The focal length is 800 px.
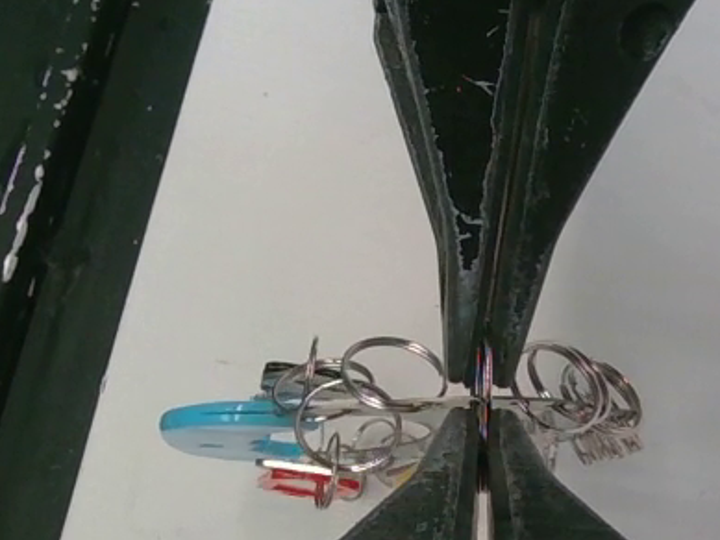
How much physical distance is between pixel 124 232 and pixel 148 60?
0.078m

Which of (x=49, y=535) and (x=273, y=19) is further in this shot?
(x=273, y=19)

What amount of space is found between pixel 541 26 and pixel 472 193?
0.029m

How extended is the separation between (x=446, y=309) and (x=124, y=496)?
0.659 ft

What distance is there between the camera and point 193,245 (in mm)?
338

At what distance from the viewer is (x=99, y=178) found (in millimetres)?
348

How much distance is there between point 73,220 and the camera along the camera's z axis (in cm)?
34.1

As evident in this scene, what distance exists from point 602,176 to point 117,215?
21.7 centimetres

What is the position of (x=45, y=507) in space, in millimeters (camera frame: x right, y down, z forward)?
(-113, 87, 306)

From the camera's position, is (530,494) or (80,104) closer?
(530,494)

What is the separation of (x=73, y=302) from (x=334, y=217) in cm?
10.8

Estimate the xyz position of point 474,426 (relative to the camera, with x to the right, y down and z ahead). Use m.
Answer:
(0.019, 0.026, 0.129)

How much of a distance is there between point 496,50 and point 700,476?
0.951 feet

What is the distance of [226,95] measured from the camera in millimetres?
360

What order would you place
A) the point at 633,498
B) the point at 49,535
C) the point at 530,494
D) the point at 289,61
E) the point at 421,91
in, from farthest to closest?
the point at 289,61, the point at 633,498, the point at 49,535, the point at 421,91, the point at 530,494

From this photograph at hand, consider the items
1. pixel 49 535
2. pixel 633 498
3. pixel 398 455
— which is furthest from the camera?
pixel 633 498

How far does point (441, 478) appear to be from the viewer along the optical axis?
0.104m

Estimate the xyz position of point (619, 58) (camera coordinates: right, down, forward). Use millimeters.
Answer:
(38, -31, 114)

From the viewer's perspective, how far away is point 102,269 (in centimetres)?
33.6

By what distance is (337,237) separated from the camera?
0.348 metres

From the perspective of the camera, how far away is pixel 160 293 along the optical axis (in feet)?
1.084

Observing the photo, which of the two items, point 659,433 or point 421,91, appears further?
point 659,433

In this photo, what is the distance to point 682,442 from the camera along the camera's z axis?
343mm
